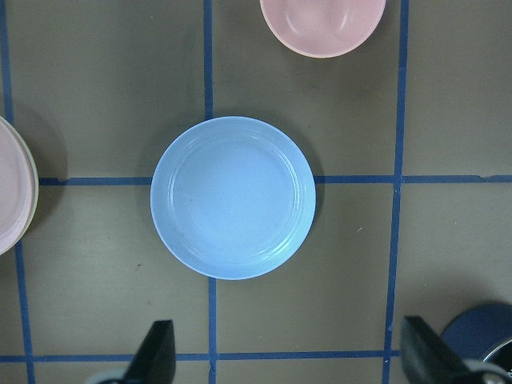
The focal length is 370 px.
Does the TCP fall short of the light blue plate at (234, 199) after 5 in along its heading? True or false?
Answer:
true
On which side, left or right, of the fingers is the pink plate at (317, 28)?
Answer:
right
Where does the light blue plate at (234, 199) sit, left or right, with respect to the gripper?
Answer:
left
tcp to the pink plate at (317, 28) along the approach axis, how far
In inches, please.
Answer:
12
